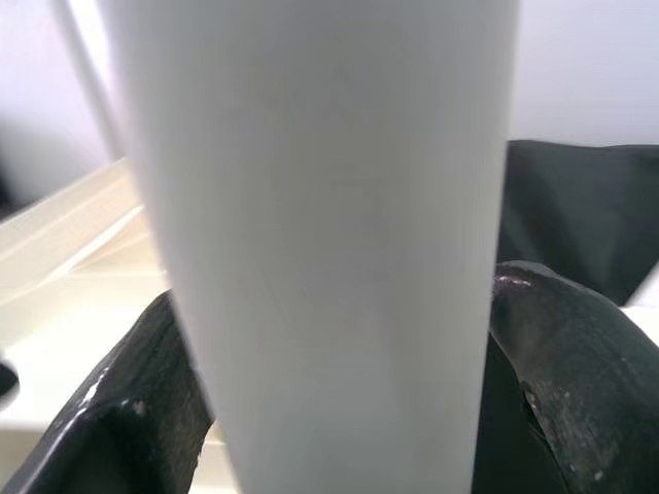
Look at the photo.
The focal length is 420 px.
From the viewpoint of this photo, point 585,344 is 6.3 cm away.
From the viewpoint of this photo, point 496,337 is 8.3 cm away.
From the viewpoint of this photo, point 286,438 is 6.1 cm away.
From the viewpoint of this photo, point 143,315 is 7.1 cm away.
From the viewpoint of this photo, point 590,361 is 6.2 cm away.
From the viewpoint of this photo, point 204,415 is 6.9 cm away.
